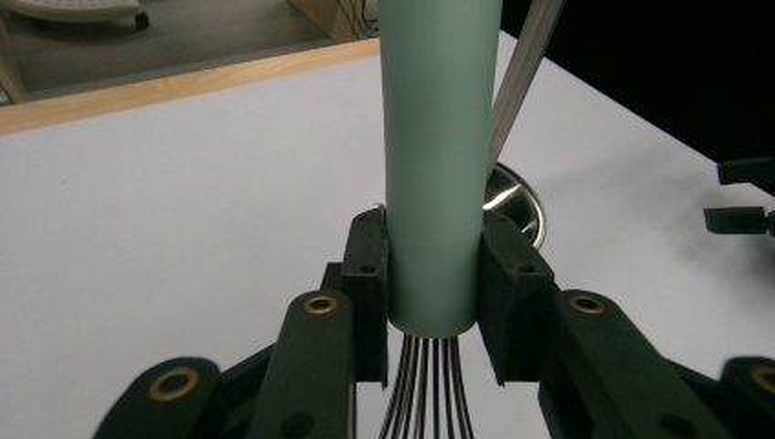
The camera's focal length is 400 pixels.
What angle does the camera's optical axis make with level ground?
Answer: 49 degrees.
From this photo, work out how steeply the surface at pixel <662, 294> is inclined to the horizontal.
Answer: 0 degrees.
